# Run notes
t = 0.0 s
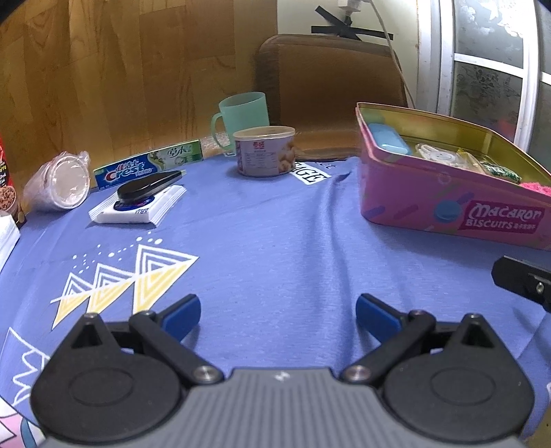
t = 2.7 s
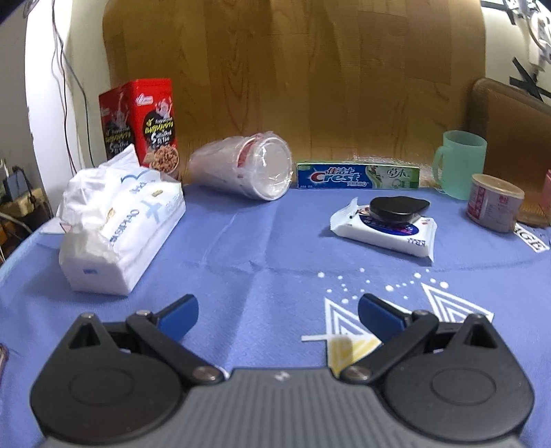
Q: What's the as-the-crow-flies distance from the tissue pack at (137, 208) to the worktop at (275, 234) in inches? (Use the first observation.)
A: 6.1
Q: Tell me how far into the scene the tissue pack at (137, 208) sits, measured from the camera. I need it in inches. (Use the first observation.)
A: 9.6
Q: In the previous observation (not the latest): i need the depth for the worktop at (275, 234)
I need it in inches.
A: 8.5
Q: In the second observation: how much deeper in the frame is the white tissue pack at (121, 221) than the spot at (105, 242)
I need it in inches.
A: 1.0
